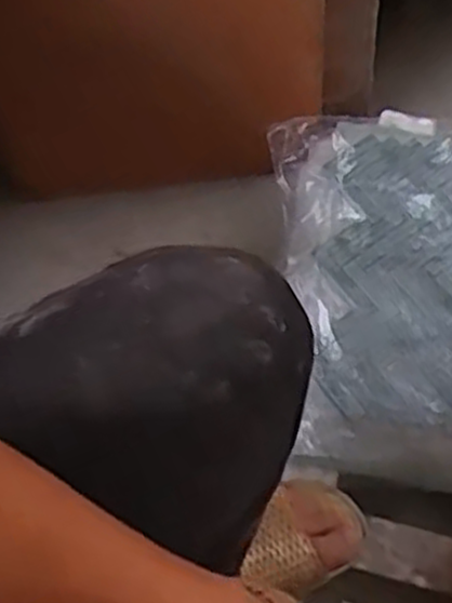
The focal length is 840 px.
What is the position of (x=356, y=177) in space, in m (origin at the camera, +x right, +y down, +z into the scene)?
(0.118, -0.112, 0.754)

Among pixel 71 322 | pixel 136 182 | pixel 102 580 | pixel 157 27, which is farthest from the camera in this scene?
pixel 136 182

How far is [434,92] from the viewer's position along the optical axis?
0.960 metres

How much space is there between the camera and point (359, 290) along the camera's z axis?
2.426 feet

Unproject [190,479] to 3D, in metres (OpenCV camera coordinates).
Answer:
(-0.017, 0.088, 0.436)

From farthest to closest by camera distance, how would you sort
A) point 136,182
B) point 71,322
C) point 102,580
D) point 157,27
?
point 136,182 → point 157,27 → point 71,322 → point 102,580

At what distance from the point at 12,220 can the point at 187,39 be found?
28.0 centimetres

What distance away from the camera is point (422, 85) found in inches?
37.56

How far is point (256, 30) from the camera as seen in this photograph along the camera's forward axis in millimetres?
757

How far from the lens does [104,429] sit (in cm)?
40.5

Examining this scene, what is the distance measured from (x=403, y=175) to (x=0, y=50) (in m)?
0.381

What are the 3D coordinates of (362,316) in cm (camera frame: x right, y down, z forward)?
(11.8, 1.2, 73.3)

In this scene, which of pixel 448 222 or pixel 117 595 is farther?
pixel 448 222

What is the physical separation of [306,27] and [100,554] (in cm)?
54.7

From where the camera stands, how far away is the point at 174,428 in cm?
41.7

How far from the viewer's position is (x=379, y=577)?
75.8 cm

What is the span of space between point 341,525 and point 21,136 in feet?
1.574

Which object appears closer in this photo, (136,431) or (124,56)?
(136,431)

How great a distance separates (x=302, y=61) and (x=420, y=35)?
208mm

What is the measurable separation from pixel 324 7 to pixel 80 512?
54.3 cm

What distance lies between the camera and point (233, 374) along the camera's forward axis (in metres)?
0.412

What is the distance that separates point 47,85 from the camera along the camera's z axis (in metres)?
0.796

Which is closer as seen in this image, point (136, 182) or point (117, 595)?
point (117, 595)
